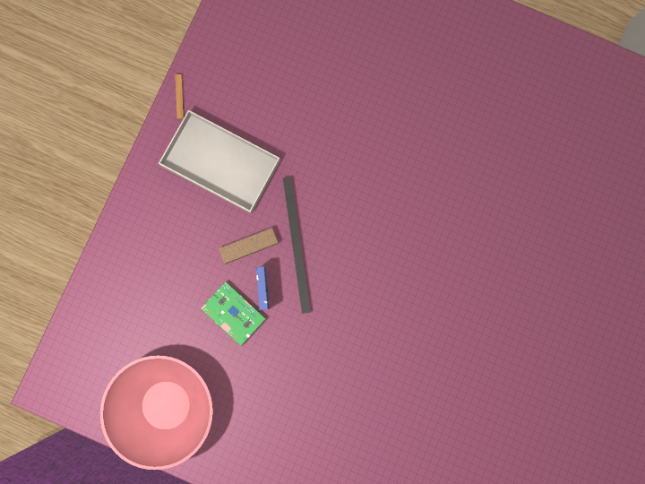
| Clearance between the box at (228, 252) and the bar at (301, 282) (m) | 0.02 |
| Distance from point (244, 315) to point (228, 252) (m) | 0.10 |
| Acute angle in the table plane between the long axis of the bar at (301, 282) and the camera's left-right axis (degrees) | 82 |
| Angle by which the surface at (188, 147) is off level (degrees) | 0 |
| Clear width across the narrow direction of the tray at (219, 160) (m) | 0.10 |
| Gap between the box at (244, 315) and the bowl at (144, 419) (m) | 0.08 |
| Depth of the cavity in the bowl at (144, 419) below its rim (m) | 0.06 |
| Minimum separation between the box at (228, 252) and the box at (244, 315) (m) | 0.03 |
